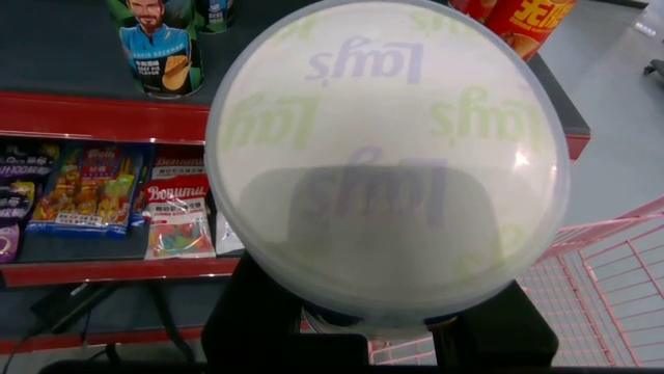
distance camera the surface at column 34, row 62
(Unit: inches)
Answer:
About 12.8 inches
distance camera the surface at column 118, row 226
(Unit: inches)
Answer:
About 25.0 inches
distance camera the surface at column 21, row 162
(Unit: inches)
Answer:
About 26.6 inches
